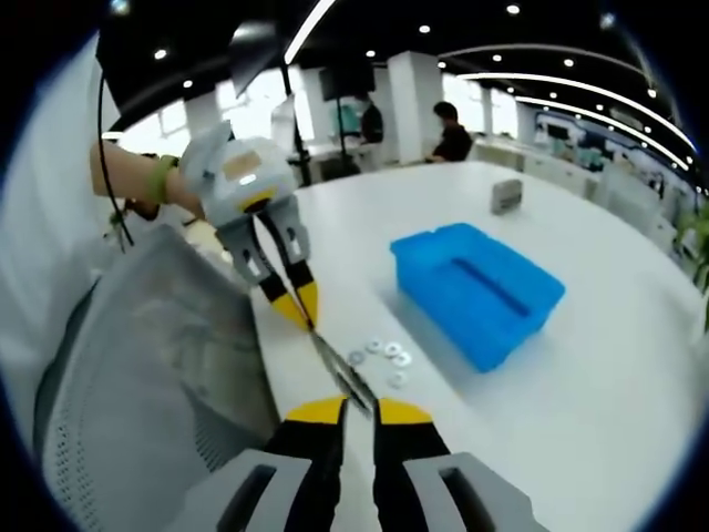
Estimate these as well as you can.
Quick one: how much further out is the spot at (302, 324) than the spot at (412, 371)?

0.041 m.

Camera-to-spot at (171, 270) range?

0.185 m.

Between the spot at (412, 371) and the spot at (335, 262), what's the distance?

0.203 m.

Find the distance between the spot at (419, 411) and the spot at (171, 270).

0.248 m.

